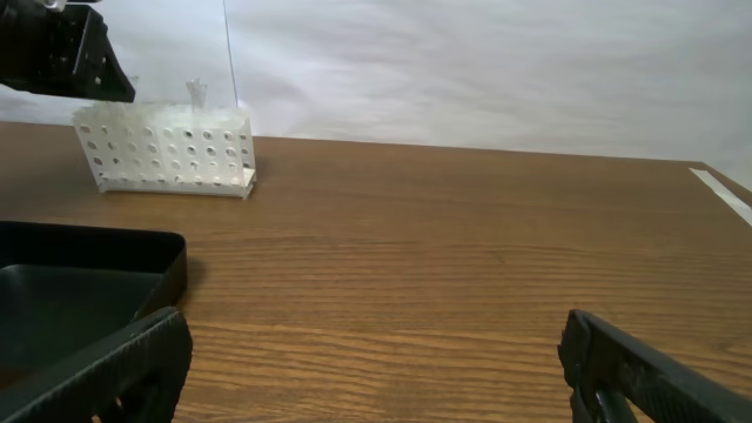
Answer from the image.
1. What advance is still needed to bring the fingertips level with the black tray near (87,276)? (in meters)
0.193m
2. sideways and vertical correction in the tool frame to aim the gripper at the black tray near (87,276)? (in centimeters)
25.8cm to the left, 13.4cm down
